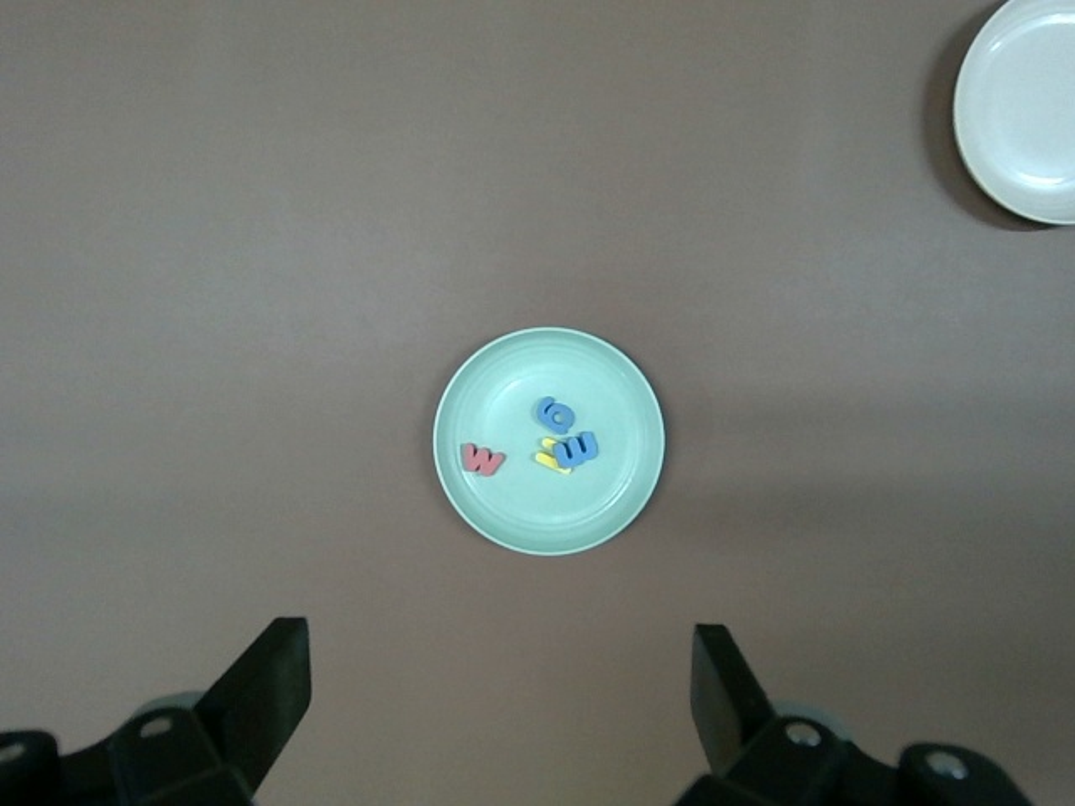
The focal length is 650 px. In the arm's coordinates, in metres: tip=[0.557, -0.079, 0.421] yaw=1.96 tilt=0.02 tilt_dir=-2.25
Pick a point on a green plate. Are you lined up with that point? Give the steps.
Green plate: at (531, 507)
Spot straight below the gripper: (536, 445)
Gap right in the picture ≈ -0.006 m
Gap up in the picture ≈ -0.057 m
Picture right, in the arm's axes = (cos(yaw), sin(yaw)) = (cos(1.96), sin(1.96)) = (-0.379, 0.925)
Picture up, in the arm's axes = (-sin(yaw), cos(yaw)) = (-0.925, -0.379)
Move = gap right * picture right + gap up * picture up = -0.006 * (-0.379, 0.925) + (-0.057) * (-0.925, -0.379) = (0.055, 0.016) m
New position = tip + move = (0.557, -0.079) + (0.055, 0.016) = (0.612, -0.063) m
Length of the move = sqrt(0.055^2 + 0.016^2) = 0.057 m
Lined up (within 0.02 m)? 0.057 >= 0.02, so no
